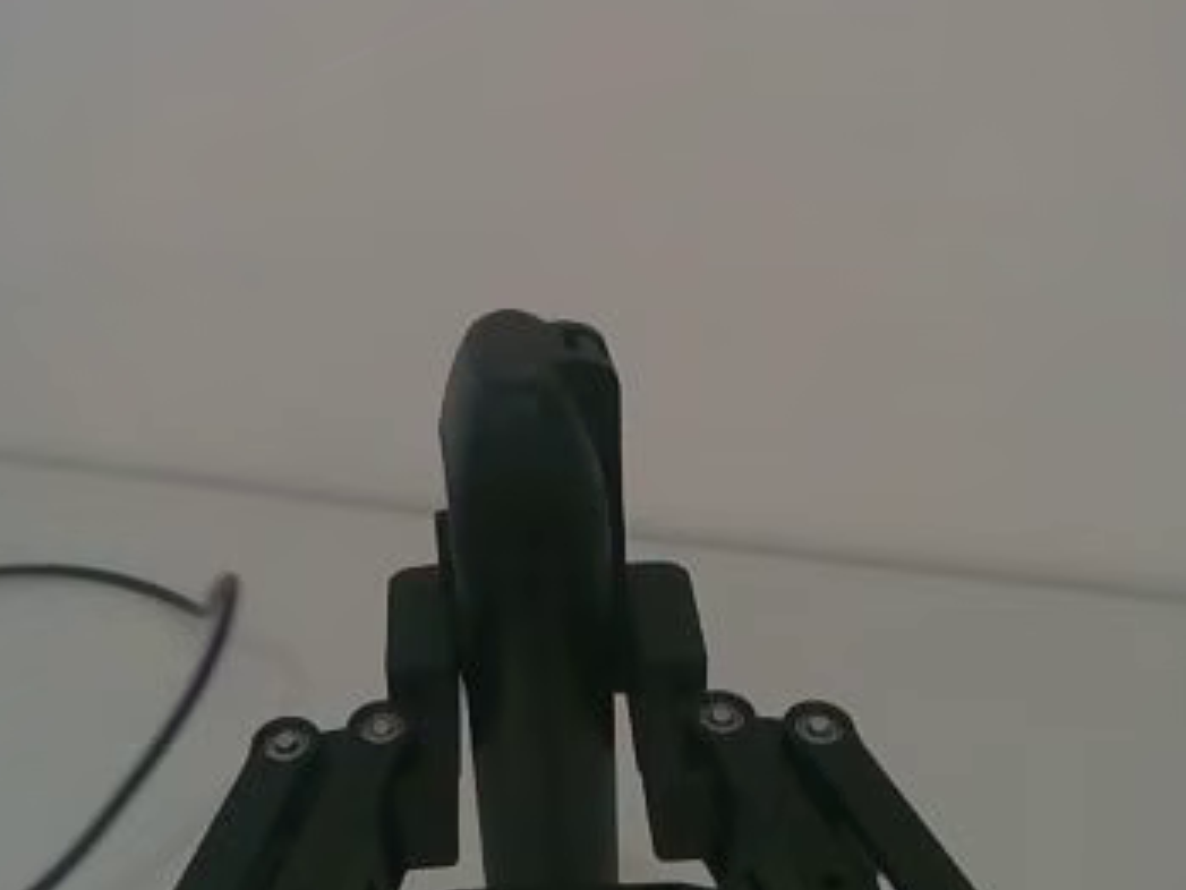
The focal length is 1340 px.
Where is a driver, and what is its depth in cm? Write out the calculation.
Position in the image: (525, 504)
Edge pixels: (451, 602), (628, 595)
Size in the image = √((628 − 451)² + (602 − 595)²) = 177 px
Physical size ≈ 2.1 cm
Depth = focal length × physical size / size in the image = 1340 × 2.1 / 177 = 15.9 cm
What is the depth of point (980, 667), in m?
0.427
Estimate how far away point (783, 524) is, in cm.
52.2
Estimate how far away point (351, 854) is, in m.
0.135
